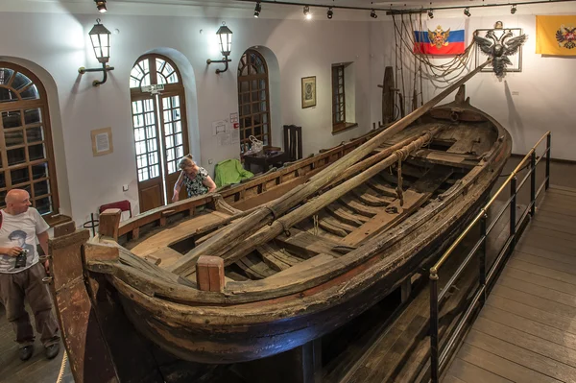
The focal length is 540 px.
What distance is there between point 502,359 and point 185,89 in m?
6.27

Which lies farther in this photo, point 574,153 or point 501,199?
point 574,153

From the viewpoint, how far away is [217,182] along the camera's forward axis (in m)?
8.66

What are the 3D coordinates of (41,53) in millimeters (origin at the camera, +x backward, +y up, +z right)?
(-6312, 1628, -2899)

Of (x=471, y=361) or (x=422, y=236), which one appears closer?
(x=471, y=361)

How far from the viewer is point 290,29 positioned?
399 inches

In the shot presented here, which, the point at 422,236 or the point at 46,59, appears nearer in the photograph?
the point at 422,236

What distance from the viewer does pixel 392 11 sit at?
480 inches

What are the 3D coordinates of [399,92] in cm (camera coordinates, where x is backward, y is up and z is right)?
(-1265, 233, 264)

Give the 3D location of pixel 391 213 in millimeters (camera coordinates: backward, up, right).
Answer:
(-5445, -224, 1048)

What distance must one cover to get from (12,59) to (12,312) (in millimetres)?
3119

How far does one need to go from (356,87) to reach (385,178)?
6.32 meters

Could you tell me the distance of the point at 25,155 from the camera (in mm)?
6480

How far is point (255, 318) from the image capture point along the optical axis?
3027 millimetres

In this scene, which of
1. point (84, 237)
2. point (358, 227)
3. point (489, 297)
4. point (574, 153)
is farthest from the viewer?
point (574, 153)

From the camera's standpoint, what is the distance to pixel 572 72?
10.0m

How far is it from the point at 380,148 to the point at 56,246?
4.95 meters

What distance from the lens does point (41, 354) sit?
4.73m

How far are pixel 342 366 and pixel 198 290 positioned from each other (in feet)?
5.81

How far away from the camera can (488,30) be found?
35.7 ft

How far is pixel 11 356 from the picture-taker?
15.5 ft

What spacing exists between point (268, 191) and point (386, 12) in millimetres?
7959

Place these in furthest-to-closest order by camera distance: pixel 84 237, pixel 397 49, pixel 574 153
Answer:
pixel 397 49, pixel 574 153, pixel 84 237
